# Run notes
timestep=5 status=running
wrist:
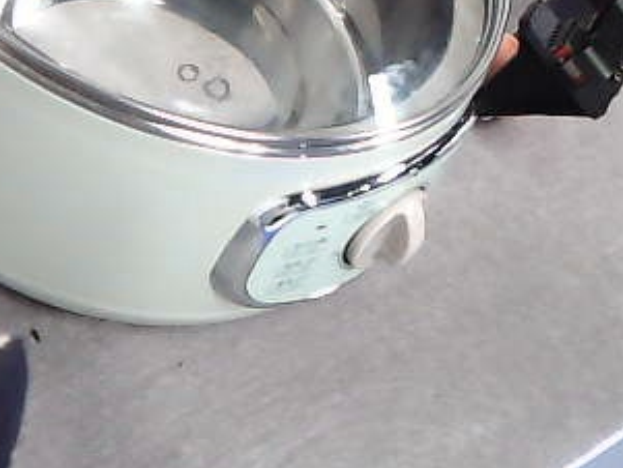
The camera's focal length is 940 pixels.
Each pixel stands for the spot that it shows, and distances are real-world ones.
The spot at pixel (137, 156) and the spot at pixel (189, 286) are 7.4 cm apart.
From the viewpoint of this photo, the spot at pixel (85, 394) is 36.7 cm away.
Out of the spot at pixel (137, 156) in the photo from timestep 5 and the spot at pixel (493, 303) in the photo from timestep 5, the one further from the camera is the spot at pixel (493, 303) in the photo from timestep 5.
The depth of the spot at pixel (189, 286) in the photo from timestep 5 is 33.7 cm.
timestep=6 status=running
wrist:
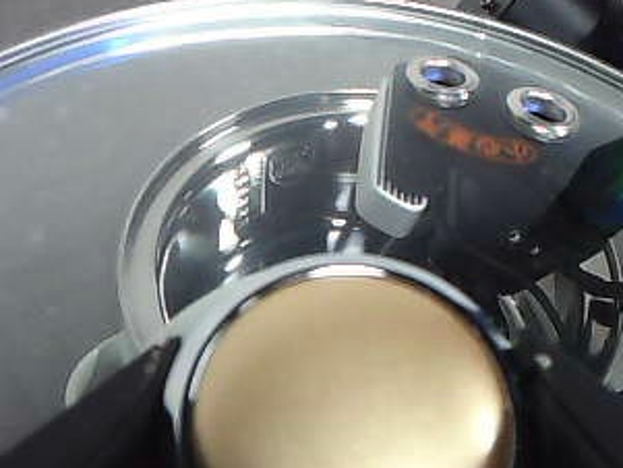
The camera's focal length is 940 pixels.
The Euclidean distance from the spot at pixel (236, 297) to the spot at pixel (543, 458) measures 4.1 cm.
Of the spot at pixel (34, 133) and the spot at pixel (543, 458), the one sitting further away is the spot at pixel (34, 133).
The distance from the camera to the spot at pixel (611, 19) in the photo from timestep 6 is 38.2 cm.
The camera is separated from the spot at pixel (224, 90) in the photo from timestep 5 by 45.6 cm.
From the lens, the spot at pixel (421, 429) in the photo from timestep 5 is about 41.2 cm away.
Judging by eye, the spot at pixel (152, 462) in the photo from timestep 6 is 11.1 cm from the camera.
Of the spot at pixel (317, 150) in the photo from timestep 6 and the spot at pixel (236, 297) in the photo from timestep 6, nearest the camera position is the spot at pixel (236, 297) in the photo from timestep 6.
